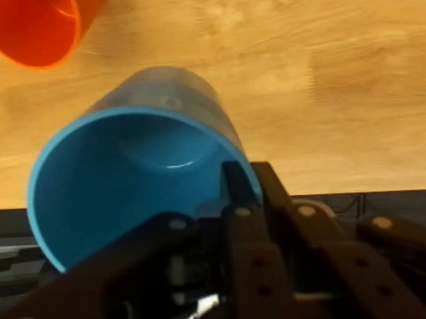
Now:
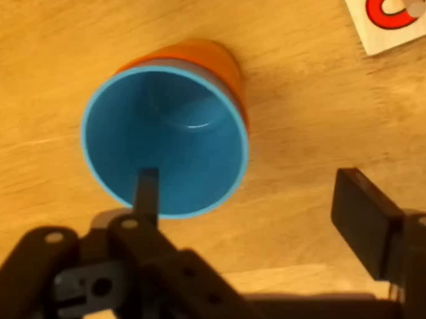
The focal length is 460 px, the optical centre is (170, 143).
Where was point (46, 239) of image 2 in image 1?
on the gripper
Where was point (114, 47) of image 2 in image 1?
out of view
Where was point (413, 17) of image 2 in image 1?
out of view
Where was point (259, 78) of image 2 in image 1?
out of view
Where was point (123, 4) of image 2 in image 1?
out of view
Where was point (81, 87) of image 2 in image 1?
out of view
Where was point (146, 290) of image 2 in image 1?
on the gripper
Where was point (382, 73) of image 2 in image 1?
out of view
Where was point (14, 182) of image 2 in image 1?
out of view
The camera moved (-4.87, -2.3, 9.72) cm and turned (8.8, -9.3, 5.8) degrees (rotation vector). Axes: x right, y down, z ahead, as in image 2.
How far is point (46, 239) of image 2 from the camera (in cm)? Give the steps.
Match in image 1: it moves with the camera, so can't triangulate
Depth ~ 11.1 cm
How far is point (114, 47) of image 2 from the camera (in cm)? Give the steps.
Match in image 1: out of view, so can't triangulate
Depth ~ 31.0 cm
